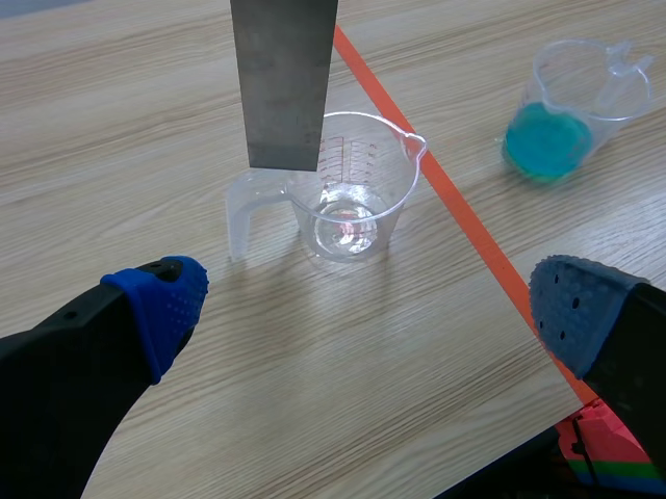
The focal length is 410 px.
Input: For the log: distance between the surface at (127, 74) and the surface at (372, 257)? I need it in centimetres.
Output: about 31.5 centimetres
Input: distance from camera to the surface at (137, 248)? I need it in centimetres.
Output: about 32.6 centimetres
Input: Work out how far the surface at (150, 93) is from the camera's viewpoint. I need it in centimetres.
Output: about 40.2 centimetres
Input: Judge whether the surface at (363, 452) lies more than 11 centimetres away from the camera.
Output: yes
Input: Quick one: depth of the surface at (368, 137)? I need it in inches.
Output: about 11.5 inches
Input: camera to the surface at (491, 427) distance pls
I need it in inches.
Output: about 11.1 inches
